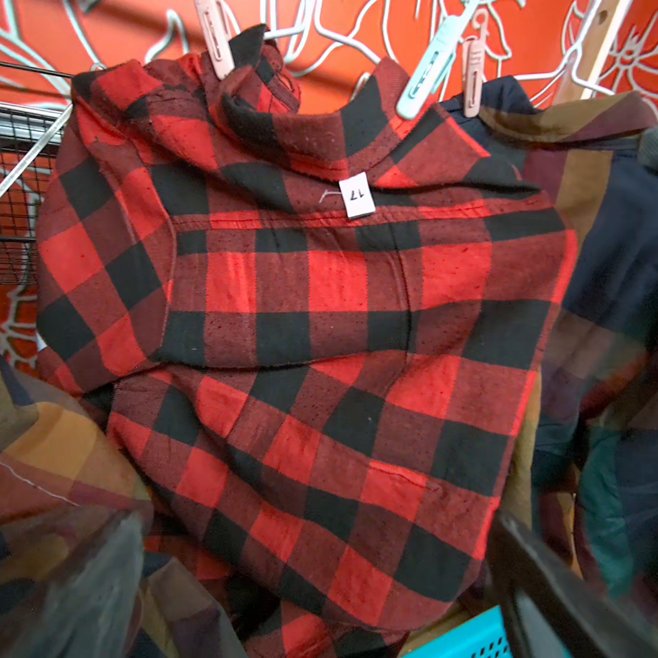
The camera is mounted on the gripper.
If you were aiming the camera, would you swing it right or left to put the pink clothespin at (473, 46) dead centre?
right
If the gripper moved sideways into the pink clothespin, which side of the gripper, left or right, would trail behind the contact, as the camera sees it?
left
